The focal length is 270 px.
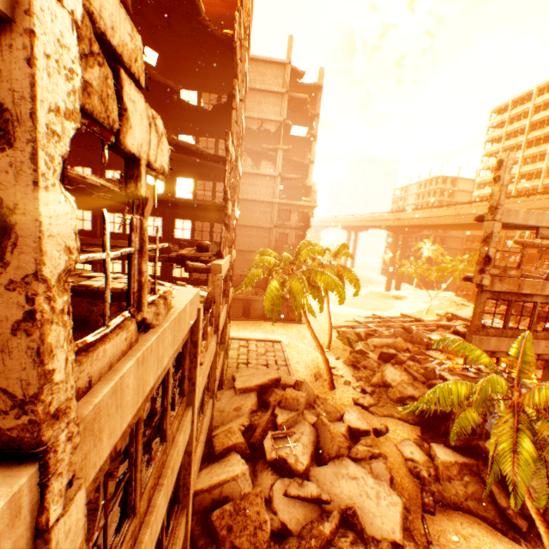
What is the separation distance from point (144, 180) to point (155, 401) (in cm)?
557

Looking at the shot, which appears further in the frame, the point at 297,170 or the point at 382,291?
the point at 382,291

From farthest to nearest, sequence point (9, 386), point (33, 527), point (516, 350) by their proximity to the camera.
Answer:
point (516, 350) → point (33, 527) → point (9, 386)

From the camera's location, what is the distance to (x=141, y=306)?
3.44 meters

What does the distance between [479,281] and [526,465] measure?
7.92 metres

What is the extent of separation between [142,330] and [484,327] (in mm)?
15865

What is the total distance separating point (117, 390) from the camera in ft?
8.54

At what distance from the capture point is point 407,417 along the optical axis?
17641mm

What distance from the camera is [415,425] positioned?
1734 cm

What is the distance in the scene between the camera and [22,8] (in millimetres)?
1249

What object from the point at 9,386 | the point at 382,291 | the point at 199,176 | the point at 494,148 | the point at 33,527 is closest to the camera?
the point at 9,386

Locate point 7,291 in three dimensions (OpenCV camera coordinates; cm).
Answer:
(-139, 9, 143)

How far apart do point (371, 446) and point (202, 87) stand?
25.2m

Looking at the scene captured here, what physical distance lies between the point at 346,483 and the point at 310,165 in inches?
1416

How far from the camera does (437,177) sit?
74.8 m

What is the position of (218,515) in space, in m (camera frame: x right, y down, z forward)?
(-1.83, 7.86, 8.94)

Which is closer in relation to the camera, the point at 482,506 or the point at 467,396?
the point at 467,396

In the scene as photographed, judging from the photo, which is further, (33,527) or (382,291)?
(382,291)

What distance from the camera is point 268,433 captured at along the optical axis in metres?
12.5

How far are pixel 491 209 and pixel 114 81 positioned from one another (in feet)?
50.8

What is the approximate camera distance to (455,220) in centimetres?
4772

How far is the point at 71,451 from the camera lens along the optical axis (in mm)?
1887

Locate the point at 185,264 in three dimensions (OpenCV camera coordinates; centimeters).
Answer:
(-390, -43, 1206)
